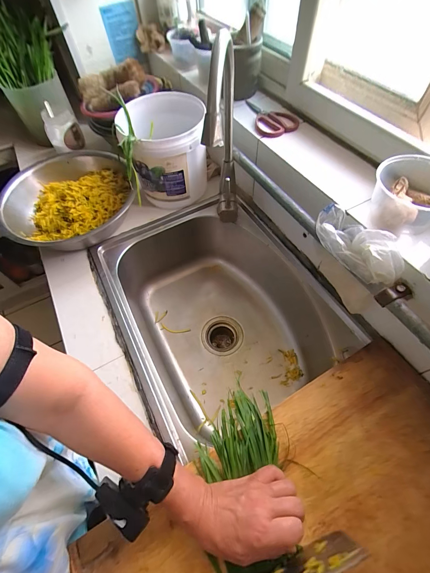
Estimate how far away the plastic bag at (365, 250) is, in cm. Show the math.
Edges: (315, 224), (403, 271)
Physical size ≈ 14.9 cm
Size in pixels = √((403 - 315)² + (271 - 224)²) = 100 px
Focal length ≈ 270 px
Depth = focal length · physical size / size in pixels = 270 · 14.9 / 100 = 40.2 cm
